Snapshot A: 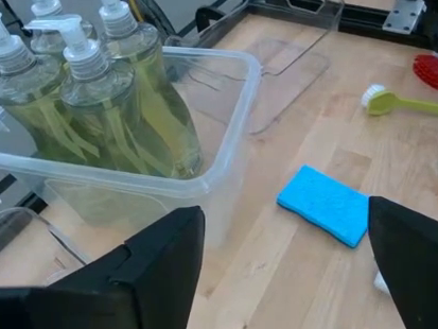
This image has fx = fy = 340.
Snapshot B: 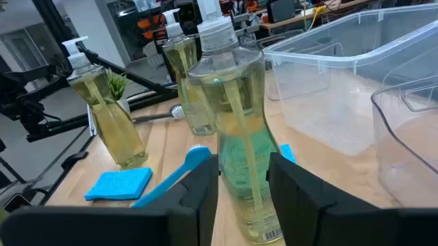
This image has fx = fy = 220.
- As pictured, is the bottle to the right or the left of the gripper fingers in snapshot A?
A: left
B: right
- A
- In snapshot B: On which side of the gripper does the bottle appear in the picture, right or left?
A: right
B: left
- B
